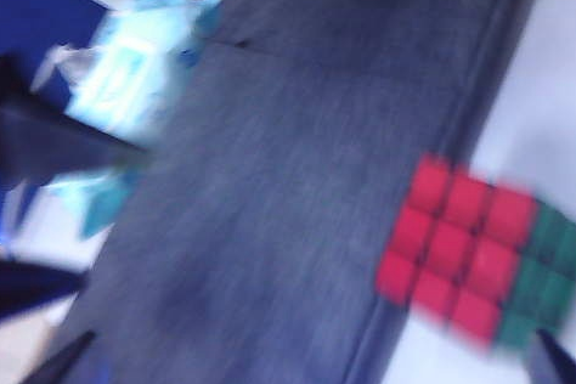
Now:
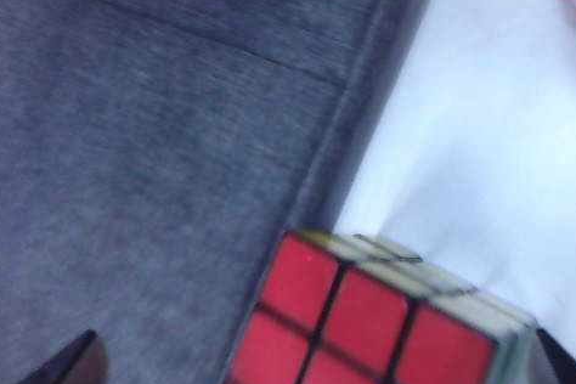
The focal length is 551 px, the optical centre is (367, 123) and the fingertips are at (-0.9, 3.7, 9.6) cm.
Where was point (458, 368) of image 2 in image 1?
[518, 219]
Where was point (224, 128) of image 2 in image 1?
[386, 127]
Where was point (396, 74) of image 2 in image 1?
[501, 87]
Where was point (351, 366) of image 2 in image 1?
[456, 226]
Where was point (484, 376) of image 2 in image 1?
[535, 221]
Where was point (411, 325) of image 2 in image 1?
[491, 200]
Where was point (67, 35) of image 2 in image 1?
[290, 86]
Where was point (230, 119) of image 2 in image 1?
[390, 122]
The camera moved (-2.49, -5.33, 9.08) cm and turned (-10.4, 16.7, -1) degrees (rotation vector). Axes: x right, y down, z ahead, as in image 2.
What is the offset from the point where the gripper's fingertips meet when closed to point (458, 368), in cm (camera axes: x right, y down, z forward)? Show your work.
Same point in image 1: (518, 219)
Lens distortion: small
Without the rotation = (518, 219) rotated by (10.4, -16.7, 1) degrees = (352, 117)
Shift in y = 117 - 368 = -251 px
Pixels from centre = 117 - 123 = -6 px
Depth = (focal length * move down - pixels from centre * move ahead) / shift = (551 * (-5.33) - (-6) * 9.08) / (-251) = (-2936.83 - (-54.48)) / (-251) = -2882.35 / (-251) = 11.5 cm
Right of the camera = (x - centre x) * depth / focal length = (458 - 367) * 11.5 / 551 = 1.9 cm
Down from the camera = (y - centre y) * depth / focal length = (368 - 123) * 11.5 / 551 = 5.1 cm
Offset = (right, down, depth) - fingertips = (1.9, 5.1, 11.5) - (-0.9, 3.7, 9.6) = (2.8, 1.4, 1.9) cm
Between the fingers? no
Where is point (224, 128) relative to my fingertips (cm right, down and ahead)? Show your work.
Same point in image 1: (386, 127)
Lens distortion: small
Without the rotation = (386, 127) rotated by (10.4, -16.7, 1) degrees = (222, 23)
Shift in y = 23 - 128 = -105 px
Pixels from centre = 23 - 123 = -100 px
Depth = (focal length * move down - pixels from centre * move ahead) / shift = (551 * (-5.33) - (-100) * 9.08) / (-105) = (-2936.83 - (-908)) / (-105) = -2028.83 / (-105) = 19.3 cm
Right of the camera = (x - centre x) * depth / focal length = (224 - 367) * 19.3 / 551 = -5.0 cm
Down from the camera = (y - centre y) * depth / focal length = (128 - 123) * 19.3 / 551 = 0.2 cm
Offset = (right, down, depth) - fingertips = (-5.0, 0.2, 19.3) - (-0.9, 3.7, 9.6) = (-4.1, -3.5, 9.7) cm
Between the fingers? no
